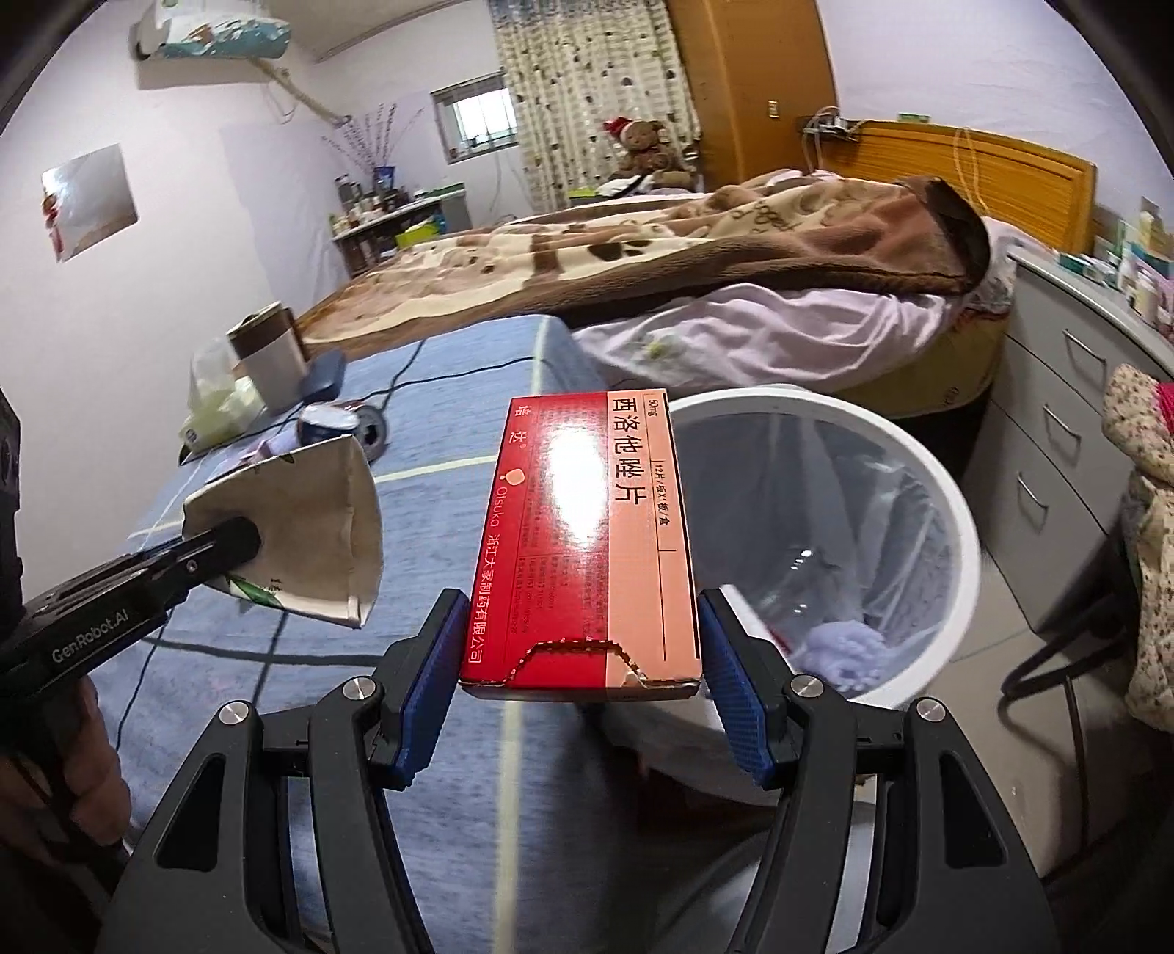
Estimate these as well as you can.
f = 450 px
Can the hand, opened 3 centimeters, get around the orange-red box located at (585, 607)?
nope
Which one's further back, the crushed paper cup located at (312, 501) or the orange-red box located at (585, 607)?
the crushed paper cup
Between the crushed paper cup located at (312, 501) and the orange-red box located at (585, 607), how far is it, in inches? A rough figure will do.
approximately 5 inches
